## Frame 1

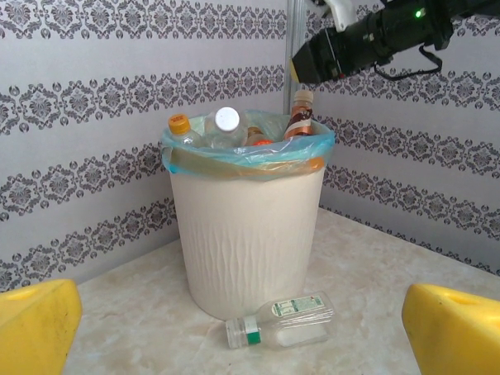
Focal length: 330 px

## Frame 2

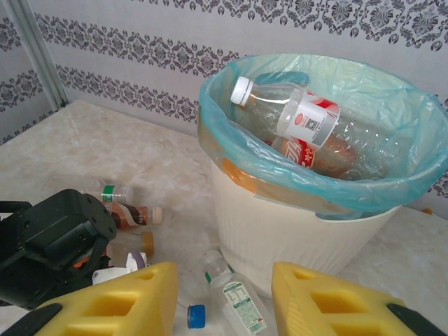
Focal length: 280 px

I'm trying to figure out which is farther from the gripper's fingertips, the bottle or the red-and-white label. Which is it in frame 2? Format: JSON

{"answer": "bottle"}

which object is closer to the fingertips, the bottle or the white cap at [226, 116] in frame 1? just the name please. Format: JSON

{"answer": "white cap"}

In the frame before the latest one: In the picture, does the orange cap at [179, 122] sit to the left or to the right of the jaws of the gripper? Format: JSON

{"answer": "left"}

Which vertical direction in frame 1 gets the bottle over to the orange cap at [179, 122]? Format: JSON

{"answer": "up"}

